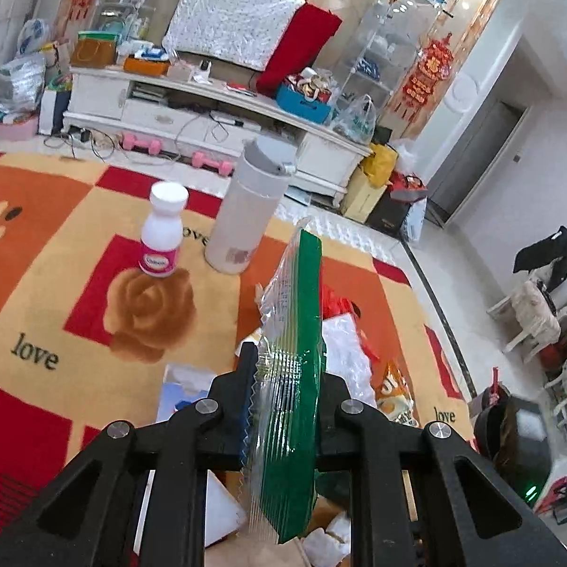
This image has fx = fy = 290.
<question>If someone behind the camera can't find the white pill bottle at 159,239, should I say check to the right or left of the tall white flask at 264,171?</question>
<answer>Left</answer>
<question>If you sort the tall white flask at 264,171 and the white pill bottle at 159,239 by x ascending, which is at index 0, the tall white flask at 264,171 or the white pill bottle at 159,239?</question>
<answer>The white pill bottle</answer>
